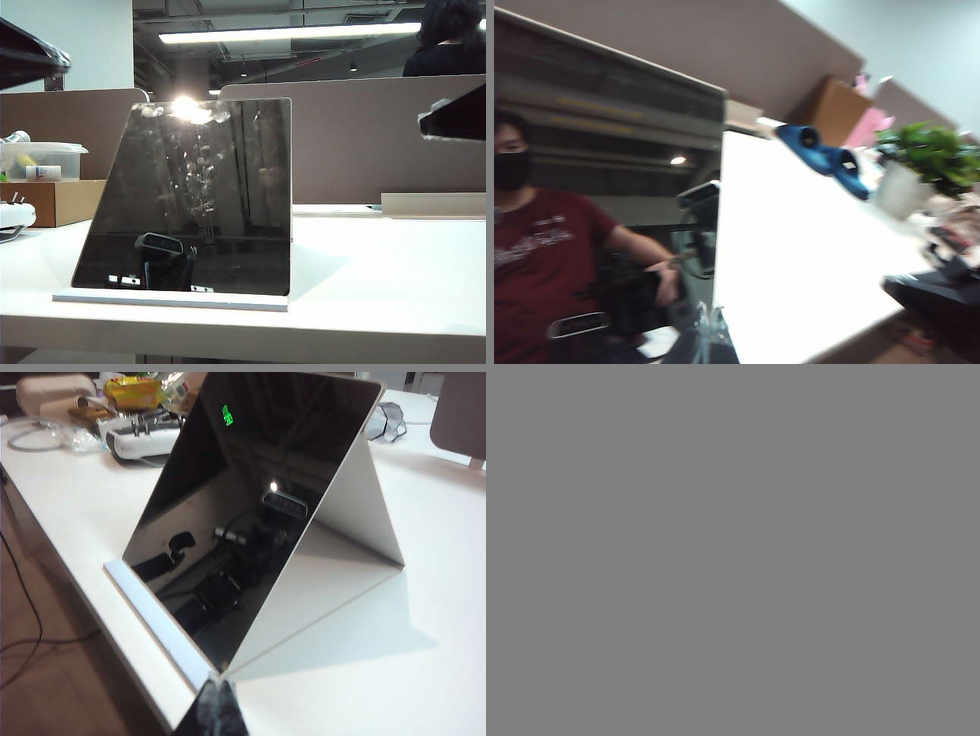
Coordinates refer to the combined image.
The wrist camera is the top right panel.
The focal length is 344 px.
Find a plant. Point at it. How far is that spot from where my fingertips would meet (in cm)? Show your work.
Where the fingertips would meet: at (709, 320), depth ≈ 9.5 cm
Plant: at (930, 155), depth ≈ 84.7 cm
Forward = object depth - fingertip depth = 84.7 - 9.5 = 75.2 cm
Right of the fingertips ≈ 46.8 cm
Down from the fingertips ≈ -10.4 cm
Distance = √(forward² + right² + down²) = √(75.2² + 46.8² + (-10.4)²) = 89.2 cm
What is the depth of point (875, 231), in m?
0.80
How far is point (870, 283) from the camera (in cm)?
56.7
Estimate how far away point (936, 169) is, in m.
0.85
